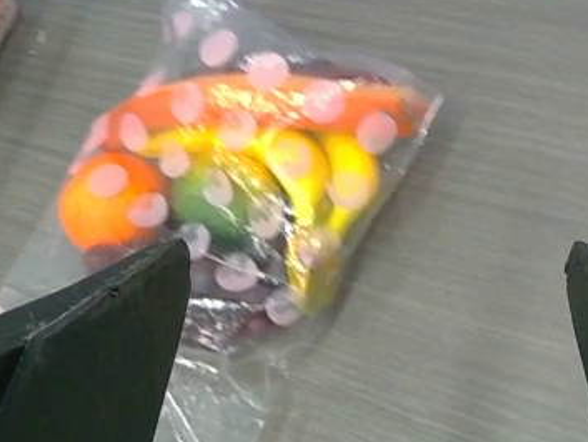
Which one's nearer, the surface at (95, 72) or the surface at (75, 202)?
The surface at (75, 202).
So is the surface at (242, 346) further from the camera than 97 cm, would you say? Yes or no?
No.
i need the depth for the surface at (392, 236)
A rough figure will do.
Roughly 46 cm.
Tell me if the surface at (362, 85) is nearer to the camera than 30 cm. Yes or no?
No.
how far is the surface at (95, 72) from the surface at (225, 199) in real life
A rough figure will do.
Roughly 26 cm.
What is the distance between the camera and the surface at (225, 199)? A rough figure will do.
Roughly 42 cm.
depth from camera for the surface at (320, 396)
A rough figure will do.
Roughly 44 cm.
